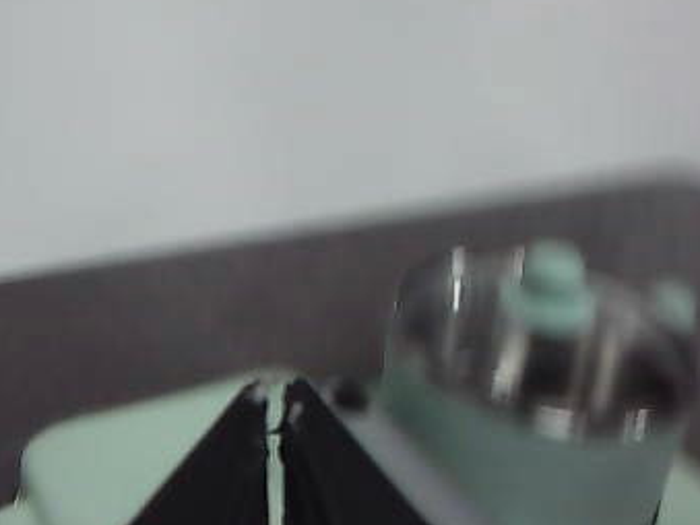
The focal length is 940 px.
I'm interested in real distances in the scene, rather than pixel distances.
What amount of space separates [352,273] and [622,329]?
0.343m

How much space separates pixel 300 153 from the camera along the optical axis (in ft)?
2.932

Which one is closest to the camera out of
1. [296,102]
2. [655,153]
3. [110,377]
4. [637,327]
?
[637,327]

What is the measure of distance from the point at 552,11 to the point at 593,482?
64.8cm

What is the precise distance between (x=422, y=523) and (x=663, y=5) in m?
1.084

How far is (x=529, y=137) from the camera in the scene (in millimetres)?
1050

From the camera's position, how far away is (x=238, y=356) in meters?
0.710

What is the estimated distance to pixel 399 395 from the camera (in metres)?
0.491

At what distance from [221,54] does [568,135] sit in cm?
45.8

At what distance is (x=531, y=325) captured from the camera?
49.9 centimetres

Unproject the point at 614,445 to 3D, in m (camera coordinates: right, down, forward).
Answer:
(0.119, 0.082, 0.447)

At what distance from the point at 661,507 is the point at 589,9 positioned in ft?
2.075

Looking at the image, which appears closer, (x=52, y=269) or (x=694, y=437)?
(x=694, y=437)

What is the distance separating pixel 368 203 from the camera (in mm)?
967

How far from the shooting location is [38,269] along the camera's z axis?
793 mm

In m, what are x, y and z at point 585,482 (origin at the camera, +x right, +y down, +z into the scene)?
(0.108, 0.101, 0.454)

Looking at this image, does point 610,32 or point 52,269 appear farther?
point 610,32

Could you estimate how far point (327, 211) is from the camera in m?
0.944

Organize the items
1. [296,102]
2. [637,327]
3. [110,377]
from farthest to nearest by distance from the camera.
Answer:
[296,102], [110,377], [637,327]

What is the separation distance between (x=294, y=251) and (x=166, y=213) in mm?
124

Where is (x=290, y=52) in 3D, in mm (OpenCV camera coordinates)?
(-54, -190, 837)

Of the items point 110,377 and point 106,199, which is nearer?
point 110,377

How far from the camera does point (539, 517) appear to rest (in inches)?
18.25
